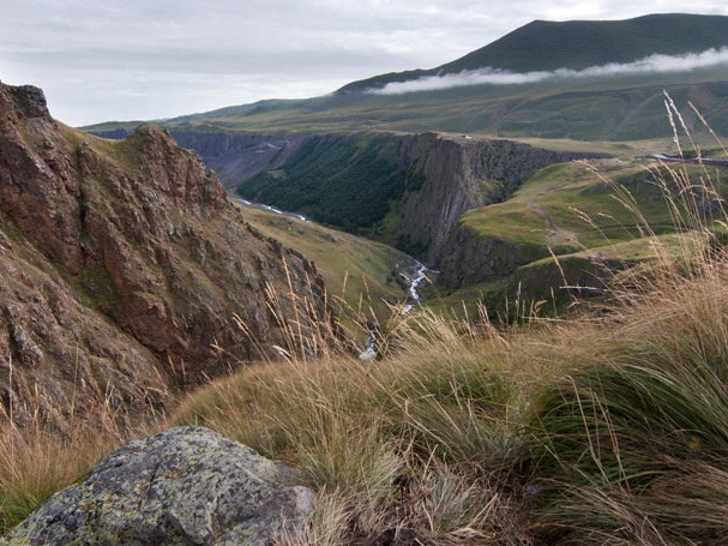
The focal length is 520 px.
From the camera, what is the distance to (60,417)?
4389 mm

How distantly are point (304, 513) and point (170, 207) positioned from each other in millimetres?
58534

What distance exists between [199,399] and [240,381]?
66 centimetres

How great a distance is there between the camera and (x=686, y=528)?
258cm

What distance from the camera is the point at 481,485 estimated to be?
10.9ft

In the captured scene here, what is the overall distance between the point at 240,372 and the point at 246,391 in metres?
1.81

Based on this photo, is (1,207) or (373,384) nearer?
(373,384)

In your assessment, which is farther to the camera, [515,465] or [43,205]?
[43,205]

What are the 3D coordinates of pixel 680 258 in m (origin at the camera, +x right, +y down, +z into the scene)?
(3.03, -0.15, 5.31)

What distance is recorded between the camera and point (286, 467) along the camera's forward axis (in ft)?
11.3

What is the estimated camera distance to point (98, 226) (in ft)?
157

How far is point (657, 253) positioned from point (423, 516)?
343 cm

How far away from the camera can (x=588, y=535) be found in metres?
2.74

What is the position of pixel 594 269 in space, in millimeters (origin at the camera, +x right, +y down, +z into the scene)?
(20420, -441, 48739)

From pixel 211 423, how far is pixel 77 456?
1.33 m

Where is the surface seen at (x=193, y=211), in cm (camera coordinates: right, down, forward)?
(-2016, -723, 5973)

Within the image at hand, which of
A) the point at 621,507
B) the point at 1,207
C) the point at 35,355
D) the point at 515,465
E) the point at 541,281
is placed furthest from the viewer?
the point at 541,281

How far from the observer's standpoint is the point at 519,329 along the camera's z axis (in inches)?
240

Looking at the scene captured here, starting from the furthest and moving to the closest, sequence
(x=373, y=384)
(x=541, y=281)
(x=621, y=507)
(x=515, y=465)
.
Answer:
(x=541, y=281) → (x=373, y=384) → (x=515, y=465) → (x=621, y=507)

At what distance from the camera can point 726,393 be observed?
3.15m

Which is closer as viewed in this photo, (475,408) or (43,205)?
(475,408)

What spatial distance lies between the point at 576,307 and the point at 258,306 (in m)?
53.1

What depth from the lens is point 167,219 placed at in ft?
180
